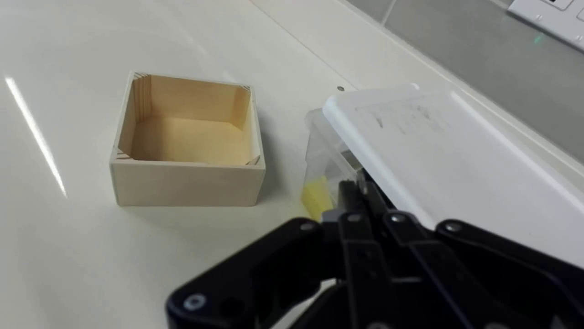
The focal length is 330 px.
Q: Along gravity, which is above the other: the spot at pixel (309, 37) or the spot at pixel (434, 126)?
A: the spot at pixel (434, 126)
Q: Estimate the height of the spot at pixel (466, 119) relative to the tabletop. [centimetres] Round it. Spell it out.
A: twelve centimetres
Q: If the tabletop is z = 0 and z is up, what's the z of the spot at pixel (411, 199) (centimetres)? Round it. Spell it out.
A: twelve centimetres
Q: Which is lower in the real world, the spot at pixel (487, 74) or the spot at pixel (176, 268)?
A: the spot at pixel (176, 268)
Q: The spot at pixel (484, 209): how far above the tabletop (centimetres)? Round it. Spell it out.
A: twelve centimetres
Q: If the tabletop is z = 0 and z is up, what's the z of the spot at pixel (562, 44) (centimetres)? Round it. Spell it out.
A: twenty centimetres
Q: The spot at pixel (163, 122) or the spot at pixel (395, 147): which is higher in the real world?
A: the spot at pixel (395, 147)
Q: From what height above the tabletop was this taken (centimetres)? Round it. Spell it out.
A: twenty-nine centimetres
